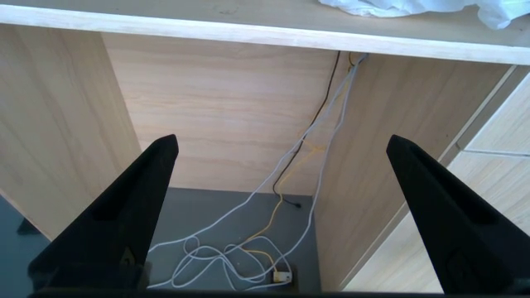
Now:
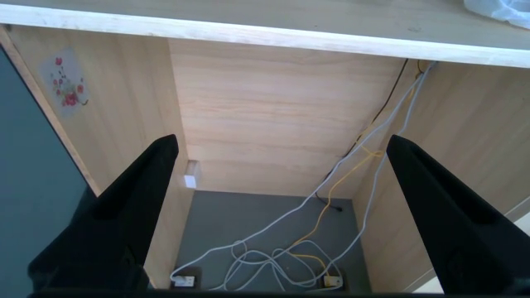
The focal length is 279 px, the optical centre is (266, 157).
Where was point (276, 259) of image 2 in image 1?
[227, 254]
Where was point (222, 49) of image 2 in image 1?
[156, 43]
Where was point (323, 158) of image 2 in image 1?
[276, 154]
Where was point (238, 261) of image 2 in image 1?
[189, 256]
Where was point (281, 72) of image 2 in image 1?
[218, 66]
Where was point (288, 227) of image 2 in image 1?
[244, 222]
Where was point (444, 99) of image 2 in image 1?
[369, 92]
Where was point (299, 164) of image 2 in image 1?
[253, 160]
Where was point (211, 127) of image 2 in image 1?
[159, 121]
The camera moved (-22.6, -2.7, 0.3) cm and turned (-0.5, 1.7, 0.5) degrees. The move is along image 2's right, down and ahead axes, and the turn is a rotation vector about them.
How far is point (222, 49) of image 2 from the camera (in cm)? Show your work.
In image 1: (156, 43)
Lens distortion: small
Without the rotation = (156, 43) rotated by (0.5, -1.7, -0.5) degrees = (145, 40)
Parallax in x = 145 - 222 = -77 px
Pixels from centre = 145 - 266 = -121 px
Depth = (focal length * move right - pixels from centre * move ahead) / parallax = (279 * (-22.6) - (-121) * 0.3) / (-77) = (-6305.4 - (-36.3)) / (-77) = -6269.1 / (-77) = 81.4 cm
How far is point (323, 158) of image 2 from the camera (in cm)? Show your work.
In image 1: (276, 154)
Lens distortion: small
Without the rotation = (276, 154) rotated by (0.5, -1.7, -0.5) degrees = (268, 152)
Parallax in x = 268 - 323 = -55 px
Pixels from centre = 268 - 266 = 2 px
Depth = (focal length * move right - pixels from centre * move ahead) / parallax = (279 * (-22.6) - 2 * 0.3) / (-55) = (-6305.4 - 0.6) / (-55) = -6306 / (-55) = 114.7 cm
